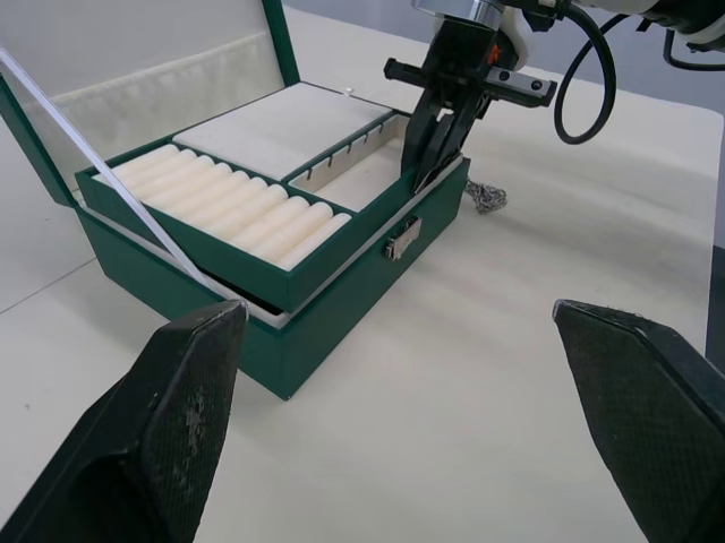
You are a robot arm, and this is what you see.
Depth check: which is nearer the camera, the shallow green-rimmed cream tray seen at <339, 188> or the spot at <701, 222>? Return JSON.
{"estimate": "shallow green-rimmed cream tray seen at <339, 188>"}
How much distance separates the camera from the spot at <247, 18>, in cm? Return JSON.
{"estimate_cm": 34.9}
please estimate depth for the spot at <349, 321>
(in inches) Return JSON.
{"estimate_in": 10.5}
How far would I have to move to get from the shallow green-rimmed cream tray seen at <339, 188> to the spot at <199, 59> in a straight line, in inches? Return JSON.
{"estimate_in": 5.7}
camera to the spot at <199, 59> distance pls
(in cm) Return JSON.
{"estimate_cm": 32.5}
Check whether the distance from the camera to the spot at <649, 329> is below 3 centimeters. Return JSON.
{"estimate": false}
